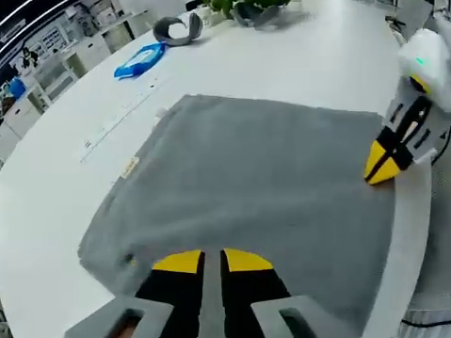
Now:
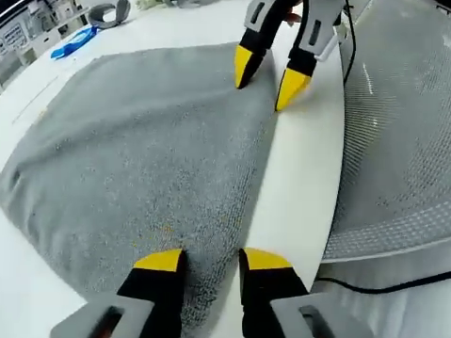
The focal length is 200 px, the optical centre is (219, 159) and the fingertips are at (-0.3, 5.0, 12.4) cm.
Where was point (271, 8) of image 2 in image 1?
[407, 113]
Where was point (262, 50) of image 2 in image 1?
[392, 149]
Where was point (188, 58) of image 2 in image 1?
[313, 125]
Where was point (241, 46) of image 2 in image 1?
[378, 142]
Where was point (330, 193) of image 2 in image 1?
[415, 266]
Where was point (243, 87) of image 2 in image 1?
[369, 179]
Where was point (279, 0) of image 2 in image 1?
[413, 105]
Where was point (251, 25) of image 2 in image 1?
[390, 124]
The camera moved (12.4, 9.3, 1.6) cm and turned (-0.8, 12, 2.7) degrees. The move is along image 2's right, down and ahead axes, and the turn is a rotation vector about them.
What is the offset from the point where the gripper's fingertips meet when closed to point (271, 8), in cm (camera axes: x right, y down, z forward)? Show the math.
In image 1: (407, 113)
Lens distortion: too large to triangulate
Depth ≈ 15.1 cm
Right of the camera ≈ 5.1 cm
Down from the camera ≈ -14.9 cm
From the fingertips = (right, down, depth) − fingertips = (5.1, -14.9, 15.1) − (-0.3, 5.0, 12.4) = (5.4, -19.9, 2.7) cm
If I closed now, would that point be between the fingertips? no
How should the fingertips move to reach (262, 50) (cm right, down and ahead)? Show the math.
In image 1: (392, 149)
Lens distortion: too large to triangulate
Depth ≈ 19.0 cm
Right of the camera ≈ 4.6 cm
Down from the camera ≈ -11.8 cm
From the fingertips = (right, down, depth) − fingertips = (4.6, -11.8, 19.0) − (-0.3, 5.0, 12.4) = (4.9, -16.8, 6.6) cm
If I closed now, would that point be between the fingertips? no
